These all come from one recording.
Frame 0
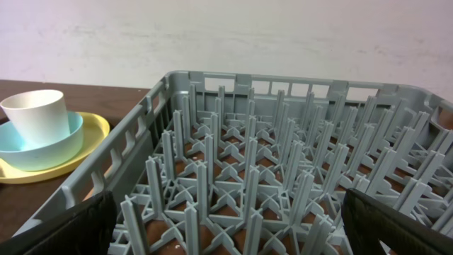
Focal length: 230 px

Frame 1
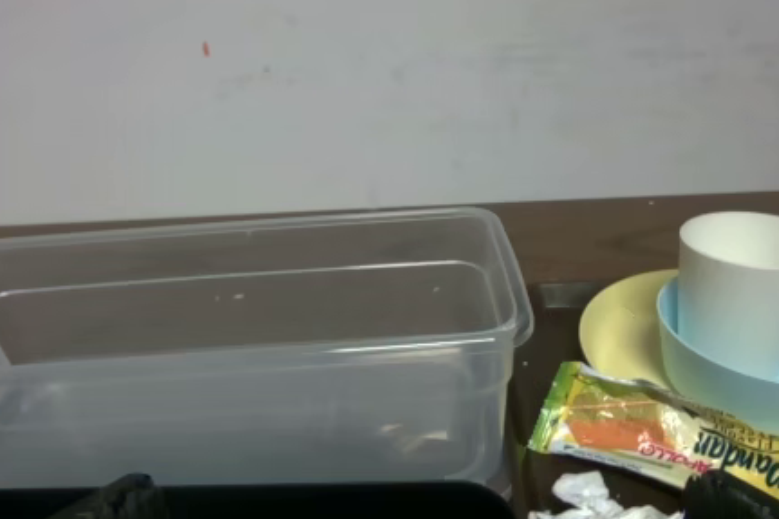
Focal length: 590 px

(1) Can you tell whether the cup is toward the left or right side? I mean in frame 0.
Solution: left
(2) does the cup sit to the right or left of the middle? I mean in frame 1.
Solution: right
